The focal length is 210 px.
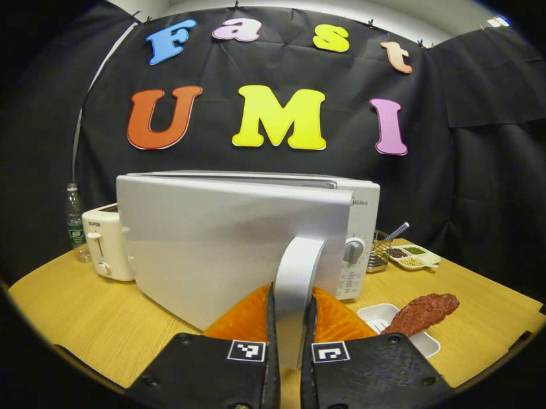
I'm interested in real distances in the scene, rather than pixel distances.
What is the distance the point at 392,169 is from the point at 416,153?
0.555 feet

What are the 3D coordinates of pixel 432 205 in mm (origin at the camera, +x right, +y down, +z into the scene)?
(720, 10, 734)

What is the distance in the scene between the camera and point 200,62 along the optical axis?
2.028 feet

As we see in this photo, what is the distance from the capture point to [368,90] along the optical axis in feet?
2.250

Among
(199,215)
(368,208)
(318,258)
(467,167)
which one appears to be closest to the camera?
(318,258)

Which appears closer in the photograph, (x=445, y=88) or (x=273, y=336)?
(x=273, y=336)

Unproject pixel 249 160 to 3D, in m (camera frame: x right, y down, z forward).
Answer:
(-0.083, -0.172, 0.703)

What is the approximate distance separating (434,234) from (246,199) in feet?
3.292

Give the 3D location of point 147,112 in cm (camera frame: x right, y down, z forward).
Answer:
(-49.5, -39.1, 61.2)

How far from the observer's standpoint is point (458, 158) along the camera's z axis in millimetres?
676

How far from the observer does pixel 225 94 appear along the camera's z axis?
2.164 ft

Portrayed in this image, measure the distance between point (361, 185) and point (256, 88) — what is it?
64.1 cm

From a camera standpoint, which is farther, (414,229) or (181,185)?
(414,229)

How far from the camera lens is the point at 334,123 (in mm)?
705

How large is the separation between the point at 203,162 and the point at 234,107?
255mm

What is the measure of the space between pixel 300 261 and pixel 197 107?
75.6 centimetres

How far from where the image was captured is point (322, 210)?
0.126m

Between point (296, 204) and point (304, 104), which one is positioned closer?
point (296, 204)

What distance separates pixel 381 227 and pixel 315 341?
773 mm

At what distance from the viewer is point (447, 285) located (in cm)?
31.0

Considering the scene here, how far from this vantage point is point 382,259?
0.453m

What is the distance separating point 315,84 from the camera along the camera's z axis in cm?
68.7

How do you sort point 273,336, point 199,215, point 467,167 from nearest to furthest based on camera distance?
point 273,336, point 199,215, point 467,167
